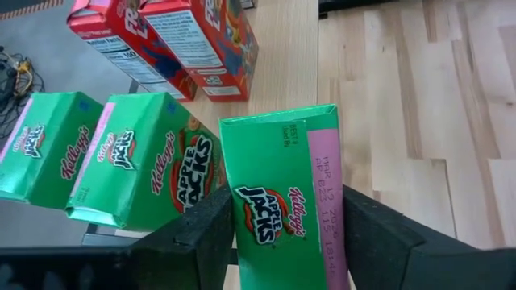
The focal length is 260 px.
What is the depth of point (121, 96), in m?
0.146
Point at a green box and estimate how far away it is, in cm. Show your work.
Location: (43, 151)
Edges: (24, 202), (65, 93)
Apparent size = √((65 − 24)² + (202 − 93)²) = 116 px
Actual size ≈ 6.8 cm
Depth = focal length × actual size / apparent size = 260 × 6.8 / 116 = 15.2 cm
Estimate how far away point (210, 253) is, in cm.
6.9
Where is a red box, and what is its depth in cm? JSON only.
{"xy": [203, 27], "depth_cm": 18.0}
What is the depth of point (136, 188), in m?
0.125
